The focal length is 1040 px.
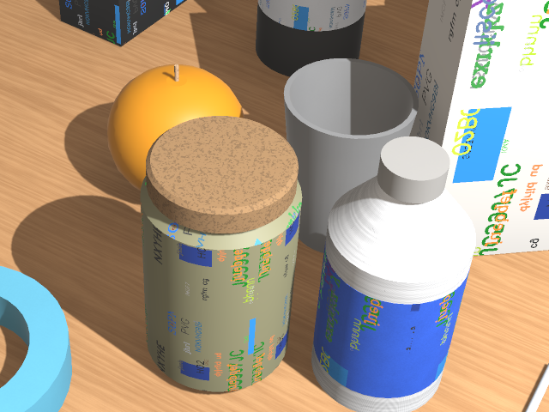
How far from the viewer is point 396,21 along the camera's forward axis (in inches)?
31.14

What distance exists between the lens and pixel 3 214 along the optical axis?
610 mm

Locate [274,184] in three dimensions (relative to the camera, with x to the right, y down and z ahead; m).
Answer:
(0.000, -0.010, 0.453)

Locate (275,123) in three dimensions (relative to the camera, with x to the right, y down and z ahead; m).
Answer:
(0.001, -0.055, 0.689)

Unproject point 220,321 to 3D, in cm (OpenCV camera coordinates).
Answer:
(-2.5, 5.3, 48.0)

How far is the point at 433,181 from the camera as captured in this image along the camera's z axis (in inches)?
17.35

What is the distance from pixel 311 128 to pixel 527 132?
0.115 m

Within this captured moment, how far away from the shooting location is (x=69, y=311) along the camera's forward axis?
557 mm

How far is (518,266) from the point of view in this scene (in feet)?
1.973

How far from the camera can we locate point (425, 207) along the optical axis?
45.1cm

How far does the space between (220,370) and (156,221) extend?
9.0 centimetres

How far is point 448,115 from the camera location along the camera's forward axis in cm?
52.9

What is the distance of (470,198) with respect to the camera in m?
0.572

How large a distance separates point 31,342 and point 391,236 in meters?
0.187

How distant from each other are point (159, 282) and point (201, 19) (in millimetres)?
345

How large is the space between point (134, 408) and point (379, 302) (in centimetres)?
13.8

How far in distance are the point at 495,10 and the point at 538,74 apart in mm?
49

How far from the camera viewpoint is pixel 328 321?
497 millimetres
